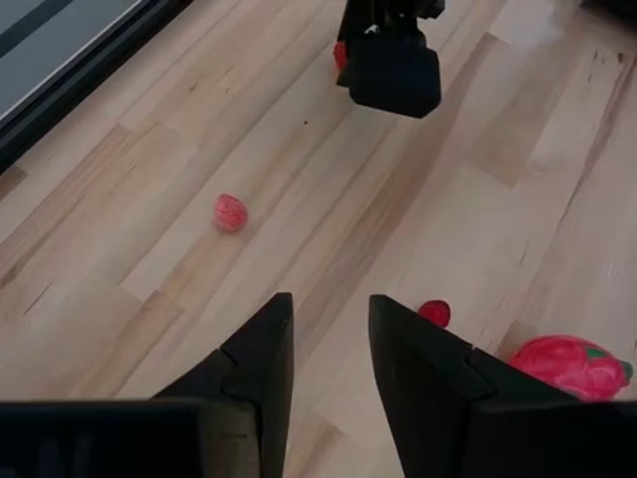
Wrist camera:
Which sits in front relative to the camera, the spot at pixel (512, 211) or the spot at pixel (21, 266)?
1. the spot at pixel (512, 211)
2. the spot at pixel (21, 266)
2. the spot at pixel (21, 266)

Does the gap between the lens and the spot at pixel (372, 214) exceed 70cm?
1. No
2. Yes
1. No

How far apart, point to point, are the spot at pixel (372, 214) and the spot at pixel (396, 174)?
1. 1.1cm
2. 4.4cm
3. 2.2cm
2. 4.4cm

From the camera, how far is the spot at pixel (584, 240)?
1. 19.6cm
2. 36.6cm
2. 36.6cm

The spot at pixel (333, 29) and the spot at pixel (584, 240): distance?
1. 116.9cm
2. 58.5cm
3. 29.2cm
3. 29.2cm

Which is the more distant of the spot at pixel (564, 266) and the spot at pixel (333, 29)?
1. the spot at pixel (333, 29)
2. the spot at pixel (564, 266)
1. the spot at pixel (333, 29)

